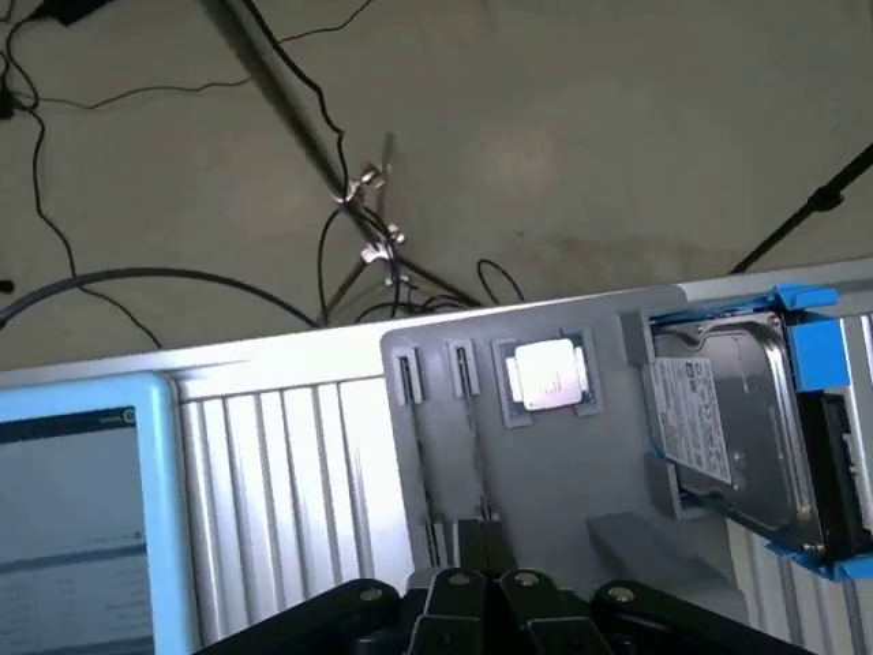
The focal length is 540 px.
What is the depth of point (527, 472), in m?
0.35
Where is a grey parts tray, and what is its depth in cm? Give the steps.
Location: (550, 470)
Edge pixels: (401, 476), (650, 439)
Span in the image = sqrt((650 - 401)^2 + (476 - 439)^2) = 252 px
Real span: about 16.5 cm
Depth = focal length * real span / span in the image = 540 * 16.5 / 252 = 35.4 cm
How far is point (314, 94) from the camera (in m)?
1.25
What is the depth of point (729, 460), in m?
0.25
